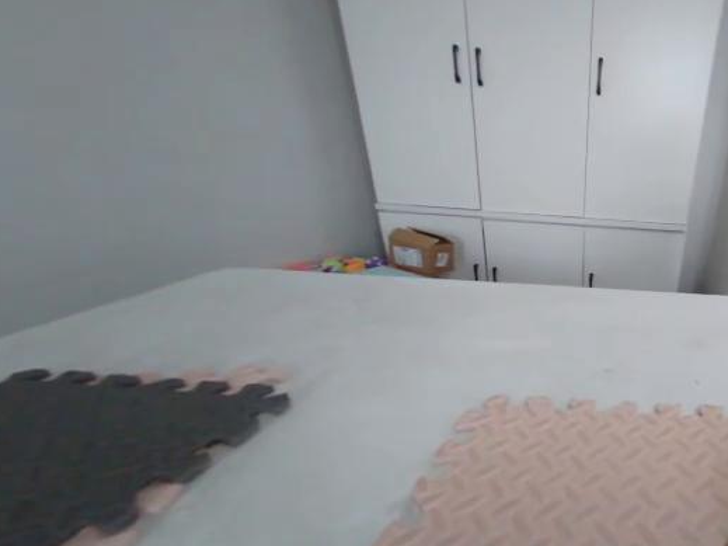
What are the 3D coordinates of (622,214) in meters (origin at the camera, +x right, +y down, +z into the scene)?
(0.780, -0.279, 1.377)

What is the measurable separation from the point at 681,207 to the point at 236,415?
4.401 ft

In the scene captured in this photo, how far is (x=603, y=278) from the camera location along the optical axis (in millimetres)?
1535

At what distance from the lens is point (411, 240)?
1.680 meters

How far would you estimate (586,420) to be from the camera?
0.420 m

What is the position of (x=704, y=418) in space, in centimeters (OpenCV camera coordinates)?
(30.6, 20.7, 36.4)

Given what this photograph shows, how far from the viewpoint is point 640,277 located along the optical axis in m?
1.456

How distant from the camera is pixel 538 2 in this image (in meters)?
1.170

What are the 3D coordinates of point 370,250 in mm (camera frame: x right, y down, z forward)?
(12, -113, 1949)

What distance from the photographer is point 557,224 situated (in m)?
1.544

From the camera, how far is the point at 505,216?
5.294ft

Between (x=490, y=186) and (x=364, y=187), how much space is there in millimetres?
448

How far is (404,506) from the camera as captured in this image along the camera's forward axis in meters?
0.396

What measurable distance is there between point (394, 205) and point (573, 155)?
2.309 ft

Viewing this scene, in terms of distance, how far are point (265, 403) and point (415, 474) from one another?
0.703 ft

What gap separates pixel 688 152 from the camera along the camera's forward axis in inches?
44.64
